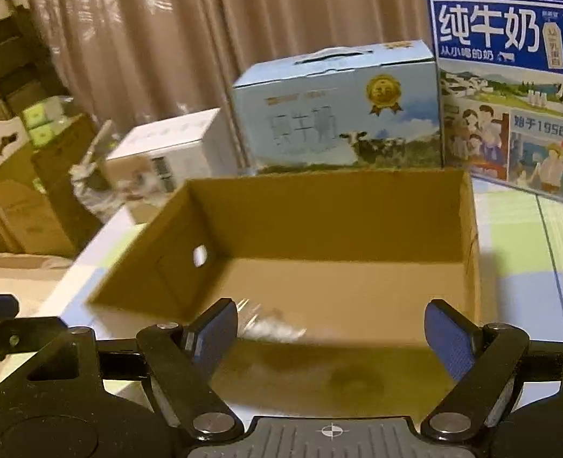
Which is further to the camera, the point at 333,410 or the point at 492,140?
the point at 492,140

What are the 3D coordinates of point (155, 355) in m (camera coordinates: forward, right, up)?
(0.082, -0.028, -0.027)

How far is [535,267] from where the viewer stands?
388mm

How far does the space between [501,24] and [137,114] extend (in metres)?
1.574

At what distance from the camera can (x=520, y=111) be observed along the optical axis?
1.420 ft

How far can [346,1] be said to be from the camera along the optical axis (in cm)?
120.1

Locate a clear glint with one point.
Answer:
[272, 319]

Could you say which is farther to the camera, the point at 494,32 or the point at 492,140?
the point at 492,140

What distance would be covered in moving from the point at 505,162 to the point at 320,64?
290mm

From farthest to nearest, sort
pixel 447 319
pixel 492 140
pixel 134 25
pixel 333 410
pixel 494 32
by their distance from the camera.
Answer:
1. pixel 134 25
2. pixel 492 140
3. pixel 494 32
4. pixel 333 410
5. pixel 447 319

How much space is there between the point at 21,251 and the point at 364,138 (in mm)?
1335

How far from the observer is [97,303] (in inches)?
13.51

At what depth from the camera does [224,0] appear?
124.5 cm

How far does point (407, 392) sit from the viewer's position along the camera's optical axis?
0.848 feet

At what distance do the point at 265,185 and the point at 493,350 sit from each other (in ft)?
1.249

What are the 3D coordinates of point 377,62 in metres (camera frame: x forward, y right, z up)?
(0.465, 0.117, 0.207)

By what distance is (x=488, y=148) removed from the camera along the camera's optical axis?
502 mm

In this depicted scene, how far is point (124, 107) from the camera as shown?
165.8cm
